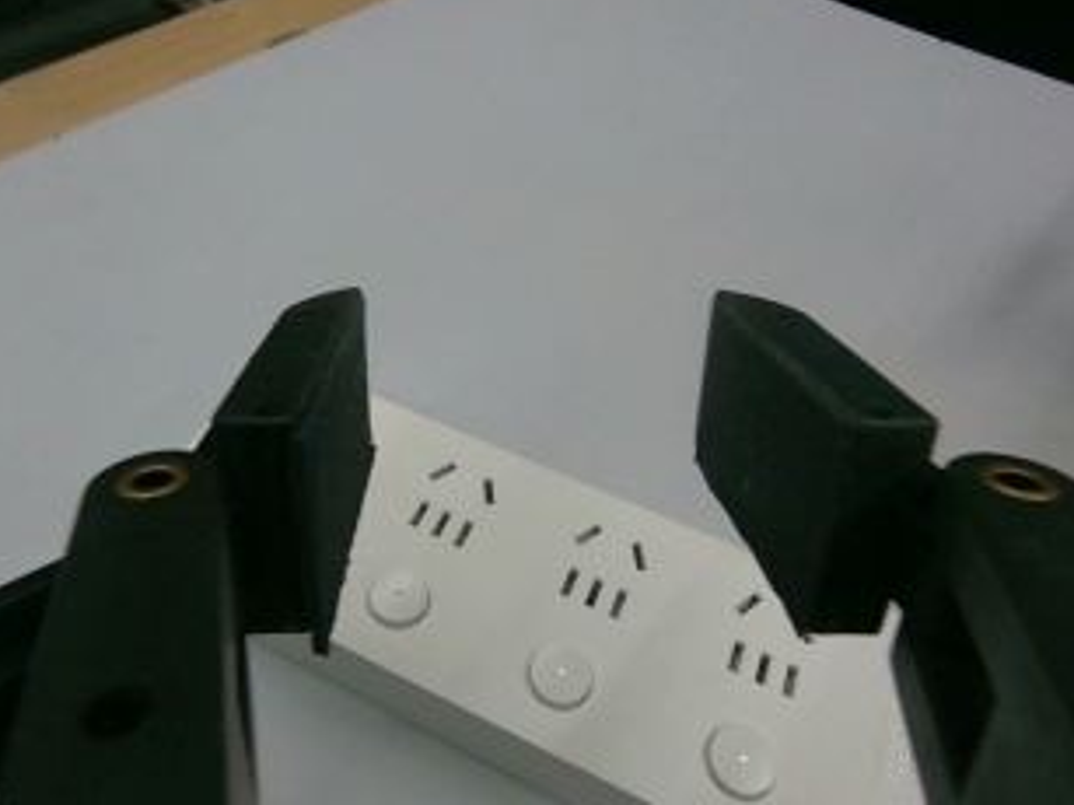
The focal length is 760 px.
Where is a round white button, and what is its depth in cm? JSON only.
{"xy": [561, 673], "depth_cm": 17.4}
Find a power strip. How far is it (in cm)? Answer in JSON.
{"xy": [561, 628], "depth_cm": 18.1}
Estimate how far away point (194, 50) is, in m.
0.44
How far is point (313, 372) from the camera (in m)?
0.09
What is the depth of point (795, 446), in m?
0.09
